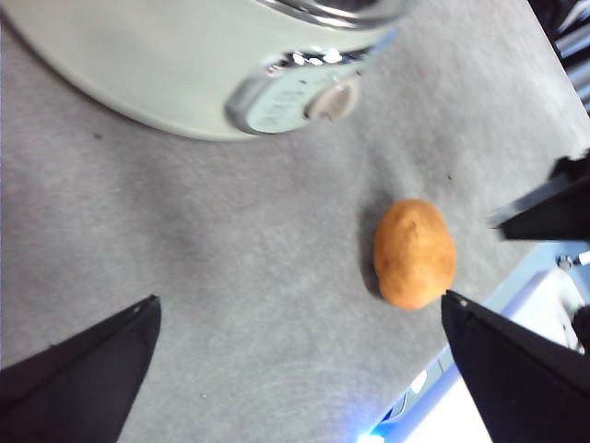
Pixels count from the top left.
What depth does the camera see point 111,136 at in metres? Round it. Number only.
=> 0.26
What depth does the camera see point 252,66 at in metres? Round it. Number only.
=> 0.20
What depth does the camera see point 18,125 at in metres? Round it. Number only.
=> 0.23
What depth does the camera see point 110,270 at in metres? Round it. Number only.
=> 0.24
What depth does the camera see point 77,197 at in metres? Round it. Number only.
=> 0.24
